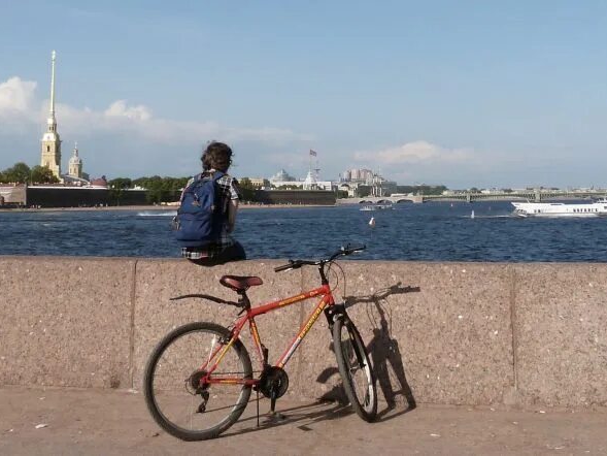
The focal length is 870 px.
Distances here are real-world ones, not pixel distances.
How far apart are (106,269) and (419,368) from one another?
2150 millimetres

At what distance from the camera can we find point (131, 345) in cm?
571

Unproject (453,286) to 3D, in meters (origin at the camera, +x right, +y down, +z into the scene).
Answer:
(0.92, 0.36, 5.34)

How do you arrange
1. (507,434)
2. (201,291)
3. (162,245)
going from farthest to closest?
(162,245) → (201,291) → (507,434)

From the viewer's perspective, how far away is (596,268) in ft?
17.1

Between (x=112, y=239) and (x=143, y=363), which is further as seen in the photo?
(x=112, y=239)

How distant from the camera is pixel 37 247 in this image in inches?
1859

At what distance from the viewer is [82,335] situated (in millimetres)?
5757

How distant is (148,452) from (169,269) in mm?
1509

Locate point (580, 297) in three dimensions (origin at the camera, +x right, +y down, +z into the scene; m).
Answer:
(1.66, 0.42, 5.19)

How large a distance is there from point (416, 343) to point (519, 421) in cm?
77

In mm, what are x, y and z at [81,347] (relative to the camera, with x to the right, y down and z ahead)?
(-1467, 788, 5757)

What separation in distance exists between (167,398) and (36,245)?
46.6 meters

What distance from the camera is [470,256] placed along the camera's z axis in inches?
1495

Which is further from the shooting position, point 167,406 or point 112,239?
point 112,239

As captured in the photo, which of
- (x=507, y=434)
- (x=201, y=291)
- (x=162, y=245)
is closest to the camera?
(x=507, y=434)

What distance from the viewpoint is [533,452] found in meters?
4.40

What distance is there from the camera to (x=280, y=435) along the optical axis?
15.5 feet

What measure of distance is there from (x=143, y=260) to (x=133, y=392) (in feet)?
2.82

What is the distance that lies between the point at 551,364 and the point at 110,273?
2869 mm

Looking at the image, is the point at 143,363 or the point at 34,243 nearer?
the point at 143,363

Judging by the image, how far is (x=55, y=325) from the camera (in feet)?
19.0

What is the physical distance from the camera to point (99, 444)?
4565 millimetres
